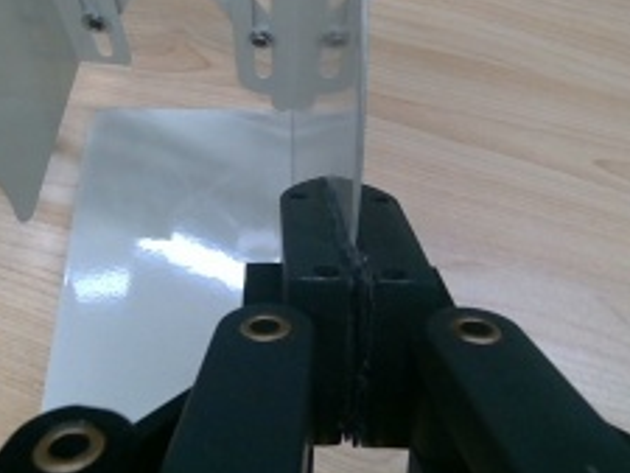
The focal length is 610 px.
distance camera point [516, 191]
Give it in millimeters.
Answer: 253 mm
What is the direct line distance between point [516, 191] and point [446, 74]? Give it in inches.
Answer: 2.6 in
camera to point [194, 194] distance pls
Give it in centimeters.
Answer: 24.1 cm
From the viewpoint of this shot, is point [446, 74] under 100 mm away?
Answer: Nope
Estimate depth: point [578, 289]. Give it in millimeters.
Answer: 236 mm
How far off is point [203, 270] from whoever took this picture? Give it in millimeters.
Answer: 228 mm
